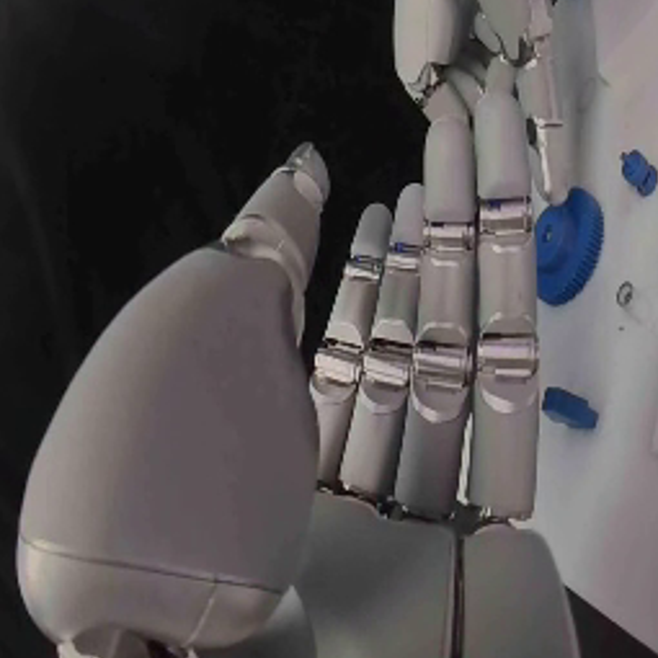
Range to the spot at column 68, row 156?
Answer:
548 mm or so.
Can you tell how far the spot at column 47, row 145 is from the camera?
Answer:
Roughly 545 mm from the viewpoint.
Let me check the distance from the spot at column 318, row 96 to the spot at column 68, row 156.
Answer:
Best guess: 516 mm.
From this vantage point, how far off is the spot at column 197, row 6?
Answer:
Close to 587 mm.
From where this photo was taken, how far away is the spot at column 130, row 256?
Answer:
Roughly 551 mm from the viewpoint.
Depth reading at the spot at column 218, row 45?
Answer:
The depth is 585 mm.
